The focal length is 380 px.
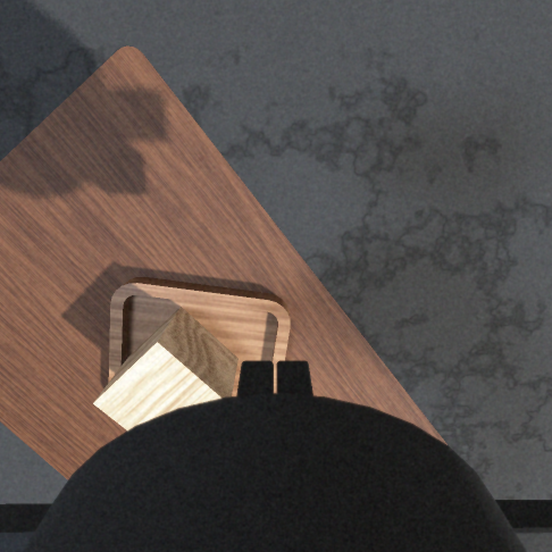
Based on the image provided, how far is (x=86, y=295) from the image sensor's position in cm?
21.2

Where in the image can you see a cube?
[169, 373]

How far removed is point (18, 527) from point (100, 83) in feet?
0.605

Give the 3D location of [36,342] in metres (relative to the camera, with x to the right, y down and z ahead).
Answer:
(-0.137, 0.038, 0.219)

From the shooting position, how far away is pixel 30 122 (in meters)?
0.187

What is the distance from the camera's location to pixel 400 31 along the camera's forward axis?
17.7 centimetres

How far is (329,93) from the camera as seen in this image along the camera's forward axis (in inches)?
7.26

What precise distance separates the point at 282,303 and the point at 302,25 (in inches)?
5.31

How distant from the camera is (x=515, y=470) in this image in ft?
0.811

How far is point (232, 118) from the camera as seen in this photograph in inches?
7.37

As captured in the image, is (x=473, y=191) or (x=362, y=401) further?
(x=362, y=401)

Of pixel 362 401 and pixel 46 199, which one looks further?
pixel 362 401

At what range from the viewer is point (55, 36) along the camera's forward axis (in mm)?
177

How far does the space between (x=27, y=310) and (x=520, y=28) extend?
0.951 ft

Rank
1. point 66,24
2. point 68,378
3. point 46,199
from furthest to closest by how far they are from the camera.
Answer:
point 68,378, point 46,199, point 66,24

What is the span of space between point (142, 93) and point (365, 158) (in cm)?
11.4

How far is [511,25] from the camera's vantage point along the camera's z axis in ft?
0.580

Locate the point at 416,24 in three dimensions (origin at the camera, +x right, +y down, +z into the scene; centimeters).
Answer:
(6.5, -11.7, 17.6)
